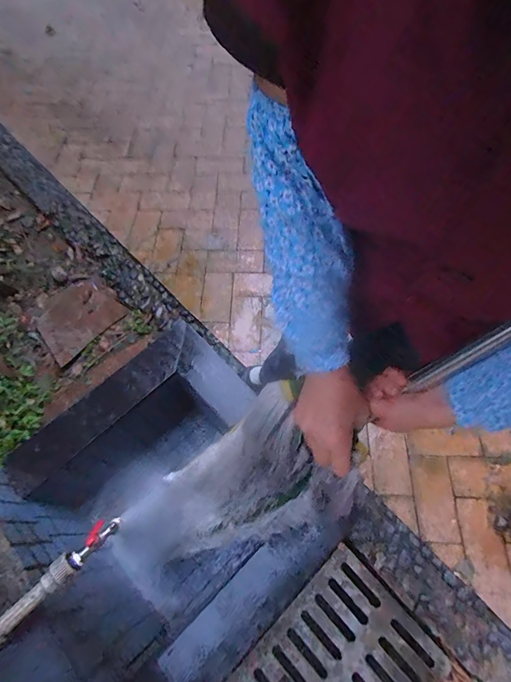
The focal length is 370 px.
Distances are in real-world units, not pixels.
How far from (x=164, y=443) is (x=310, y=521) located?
0.711m

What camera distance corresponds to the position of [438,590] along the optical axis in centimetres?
97.1

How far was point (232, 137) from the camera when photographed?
1.750 meters

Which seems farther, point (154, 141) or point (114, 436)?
point (154, 141)

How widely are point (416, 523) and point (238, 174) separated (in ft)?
4.866

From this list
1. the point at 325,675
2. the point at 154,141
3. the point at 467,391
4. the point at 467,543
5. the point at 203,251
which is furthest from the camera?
the point at 154,141

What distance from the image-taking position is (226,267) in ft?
4.803

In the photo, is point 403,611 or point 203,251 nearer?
point 403,611

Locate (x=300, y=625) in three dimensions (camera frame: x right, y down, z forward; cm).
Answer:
(11.6, 73.0, 94.6)

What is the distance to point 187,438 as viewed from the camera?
3.729 ft

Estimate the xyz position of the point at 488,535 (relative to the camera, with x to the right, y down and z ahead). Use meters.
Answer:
(0.644, 0.537, 1.016)

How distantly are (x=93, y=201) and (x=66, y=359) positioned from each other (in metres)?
0.766

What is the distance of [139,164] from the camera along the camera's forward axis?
1.754m

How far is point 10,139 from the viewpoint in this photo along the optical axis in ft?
6.134

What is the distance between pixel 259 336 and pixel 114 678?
0.944 meters

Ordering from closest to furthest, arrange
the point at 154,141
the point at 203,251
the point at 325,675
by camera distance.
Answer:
1. the point at 325,675
2. the point at 203,251
3. the point at 154,141

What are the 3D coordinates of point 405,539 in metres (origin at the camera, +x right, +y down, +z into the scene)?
(0.415, 0.548, 1.017)

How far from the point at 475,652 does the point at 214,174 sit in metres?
1.845

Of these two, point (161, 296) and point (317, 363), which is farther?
point (161, 296)

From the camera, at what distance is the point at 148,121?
1.871 m

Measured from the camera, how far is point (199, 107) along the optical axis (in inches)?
75.28

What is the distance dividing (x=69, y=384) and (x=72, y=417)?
0.457 meters

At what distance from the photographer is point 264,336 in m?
1.310
